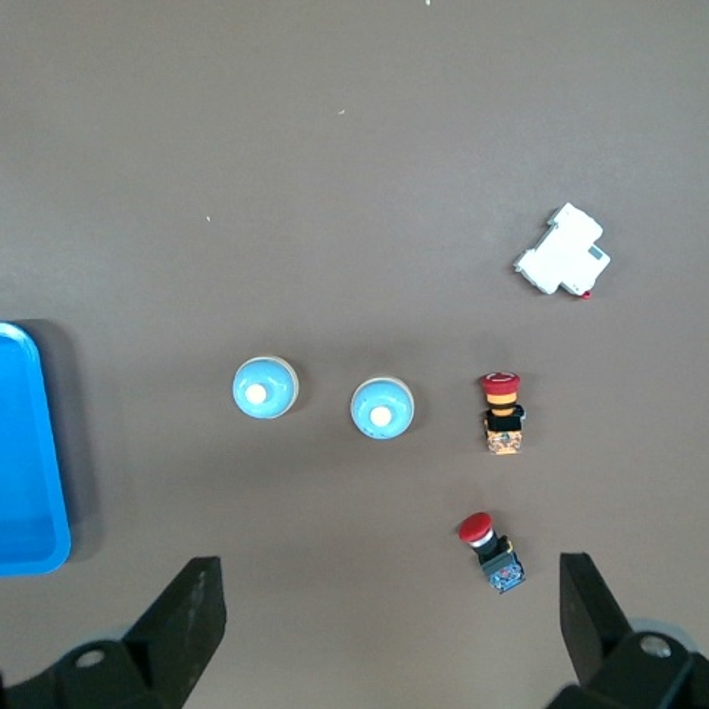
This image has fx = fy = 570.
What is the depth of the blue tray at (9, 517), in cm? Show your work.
Physical size: about 26.1 cm
Edges: (11, 325), (11, 575)
Size in the image = 575 - 325 = 250 px
Distance from the camera = focal length * physical size / size in the image = 570 * 26.1 / 250 = 59.5 cm
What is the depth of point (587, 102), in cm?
54.1
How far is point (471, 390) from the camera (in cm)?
58.5
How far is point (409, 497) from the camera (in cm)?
60.3
